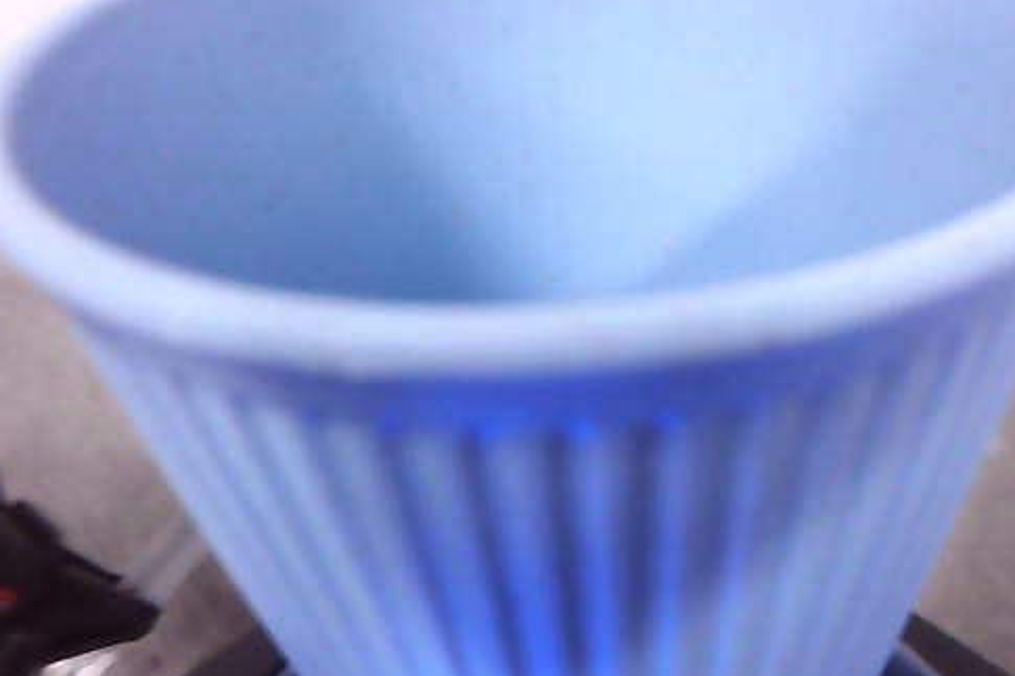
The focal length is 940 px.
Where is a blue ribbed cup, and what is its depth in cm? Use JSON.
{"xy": [559, 289], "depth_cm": 12.8}
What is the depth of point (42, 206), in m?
0.060
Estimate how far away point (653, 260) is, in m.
0.123
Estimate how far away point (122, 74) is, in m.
0.084
